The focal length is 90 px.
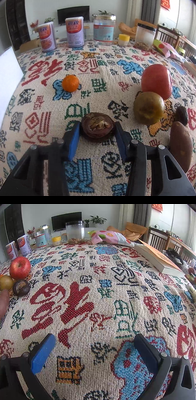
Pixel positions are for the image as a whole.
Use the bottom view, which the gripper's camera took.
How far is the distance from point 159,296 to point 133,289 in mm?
58

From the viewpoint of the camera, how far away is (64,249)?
1.024 ft

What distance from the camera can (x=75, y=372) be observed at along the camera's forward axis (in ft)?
0.258

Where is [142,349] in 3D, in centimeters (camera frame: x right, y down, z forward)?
(4.7, 4.8, 7.8)

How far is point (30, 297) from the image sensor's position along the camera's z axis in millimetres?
148

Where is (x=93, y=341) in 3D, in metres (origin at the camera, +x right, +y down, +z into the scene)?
(-0.005, 0.047, 0.104)

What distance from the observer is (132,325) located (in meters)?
0.119

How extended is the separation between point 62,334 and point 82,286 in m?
0.091

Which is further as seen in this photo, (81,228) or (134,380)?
(81,228)

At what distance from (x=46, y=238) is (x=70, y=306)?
430 mm

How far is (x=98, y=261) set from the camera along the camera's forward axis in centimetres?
23.0

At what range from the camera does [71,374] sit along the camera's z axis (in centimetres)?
7.7

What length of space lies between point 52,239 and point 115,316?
457 mm

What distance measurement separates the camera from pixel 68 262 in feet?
0.736

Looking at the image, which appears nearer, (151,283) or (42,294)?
(42,294)

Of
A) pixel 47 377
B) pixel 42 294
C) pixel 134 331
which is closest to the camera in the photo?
pixel 47 377

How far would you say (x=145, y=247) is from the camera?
11.82 inches

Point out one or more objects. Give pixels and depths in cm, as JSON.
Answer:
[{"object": "patterned worktop", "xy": [108, 288], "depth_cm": 16.5}]
